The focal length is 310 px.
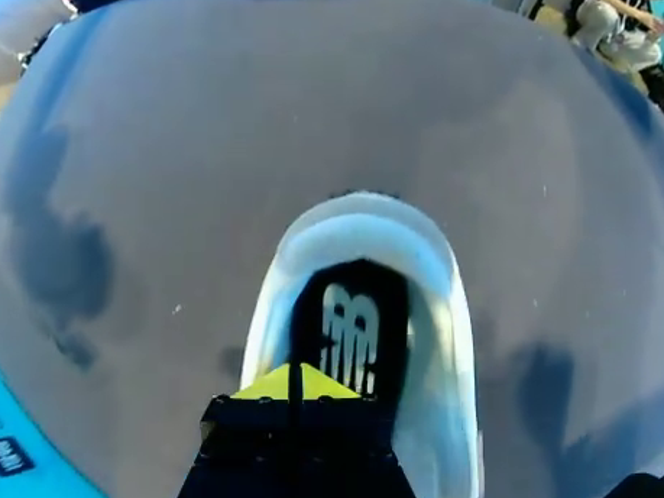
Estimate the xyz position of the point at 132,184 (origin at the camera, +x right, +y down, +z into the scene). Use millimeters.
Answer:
(-171, -57, 219)

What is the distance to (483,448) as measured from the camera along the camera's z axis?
0.16 m

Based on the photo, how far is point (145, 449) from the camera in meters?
0.18

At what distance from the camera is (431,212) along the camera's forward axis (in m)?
0.19

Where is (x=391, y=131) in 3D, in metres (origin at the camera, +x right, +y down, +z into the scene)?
(0.044, -0.084, 0.206)

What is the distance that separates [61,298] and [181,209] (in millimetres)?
168

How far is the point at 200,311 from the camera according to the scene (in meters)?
0.19

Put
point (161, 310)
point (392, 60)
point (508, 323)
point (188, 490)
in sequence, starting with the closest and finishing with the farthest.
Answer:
point (188, 490)
point (508, 323)
point (161, 310)
point (392, 60)

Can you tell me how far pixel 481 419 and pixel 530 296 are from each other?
8.8cm

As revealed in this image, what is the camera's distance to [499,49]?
21.5 centimetres

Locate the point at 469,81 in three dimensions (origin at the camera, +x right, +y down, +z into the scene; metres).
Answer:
(0.119, -0.137, 0.210)

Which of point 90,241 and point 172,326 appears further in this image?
point 90,241

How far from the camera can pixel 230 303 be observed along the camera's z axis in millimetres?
194

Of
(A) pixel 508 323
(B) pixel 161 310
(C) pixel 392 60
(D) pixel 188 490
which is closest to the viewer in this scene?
(D) pixel 188 490

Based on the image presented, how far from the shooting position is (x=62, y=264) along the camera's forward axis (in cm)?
21.4

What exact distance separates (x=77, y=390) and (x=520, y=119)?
460mm

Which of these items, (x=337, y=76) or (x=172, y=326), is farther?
(x=337, y=76)

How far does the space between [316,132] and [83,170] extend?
24.5cm

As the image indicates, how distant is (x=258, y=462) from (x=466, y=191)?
195 millimetres

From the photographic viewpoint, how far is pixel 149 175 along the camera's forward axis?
0.22 m

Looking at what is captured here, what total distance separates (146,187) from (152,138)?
0.05m

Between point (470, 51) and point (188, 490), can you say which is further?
point (470, 51)

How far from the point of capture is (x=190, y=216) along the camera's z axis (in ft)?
0.68
